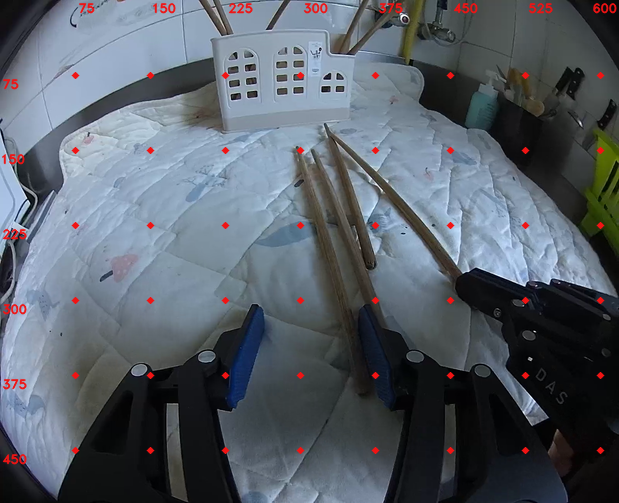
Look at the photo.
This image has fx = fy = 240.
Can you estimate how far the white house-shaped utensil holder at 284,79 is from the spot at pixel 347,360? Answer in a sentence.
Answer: The vector from the spot at pixel 347,360 to the white house-shaped utensil holder at 284,79 has a length of 31.6cm.
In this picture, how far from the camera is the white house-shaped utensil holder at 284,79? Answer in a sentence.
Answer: The z-distance from the camera to the white house-shaped utensil holder at 284,79 is 25.1cm.
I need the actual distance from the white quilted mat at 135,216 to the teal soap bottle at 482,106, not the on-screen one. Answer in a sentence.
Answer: The white quilted mat at 135,216 and the teal soap bottle at 482,106 sit about 62.7cm from each other.
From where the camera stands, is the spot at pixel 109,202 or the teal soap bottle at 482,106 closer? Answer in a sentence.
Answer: Comparing the spot at pixel 109,202 and the teal soap bottle at 482,106, the smaller distance from the camera belongs to the spot at pixel 109,202.
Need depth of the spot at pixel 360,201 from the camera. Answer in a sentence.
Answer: The distance between the lens and the spot at pixel 360,201 is 18.9cm.
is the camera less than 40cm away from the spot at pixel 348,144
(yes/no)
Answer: Yes.
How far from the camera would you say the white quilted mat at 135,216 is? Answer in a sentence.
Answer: The range from the camera to the white quilted mat at 135,216 is 17.7cm.
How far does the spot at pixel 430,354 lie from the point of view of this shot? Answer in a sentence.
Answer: Relative to the camera, the spot at pixel 430,354 sits at a depth of 10.8cm.
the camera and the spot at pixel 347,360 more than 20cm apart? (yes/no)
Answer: No.
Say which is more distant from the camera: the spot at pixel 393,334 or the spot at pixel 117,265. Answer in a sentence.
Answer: Between the spot at pixel 393,334 and the spot at pixel 117,265, the one lying at greater depth is the spot at pixel 117,265.
